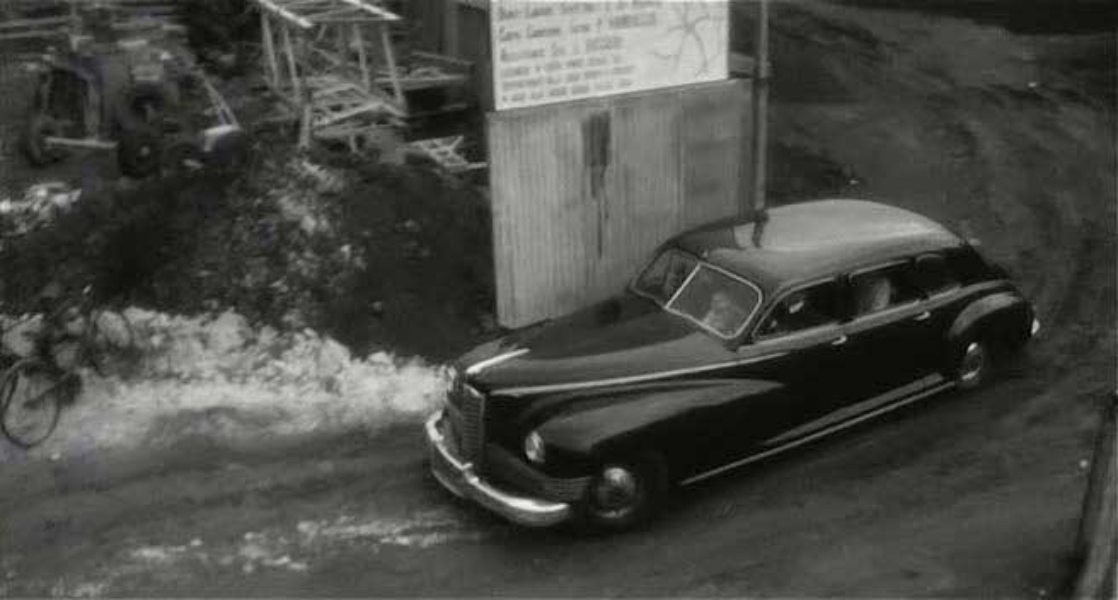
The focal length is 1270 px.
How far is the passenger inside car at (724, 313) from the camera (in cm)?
890.6
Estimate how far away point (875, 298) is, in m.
9.297
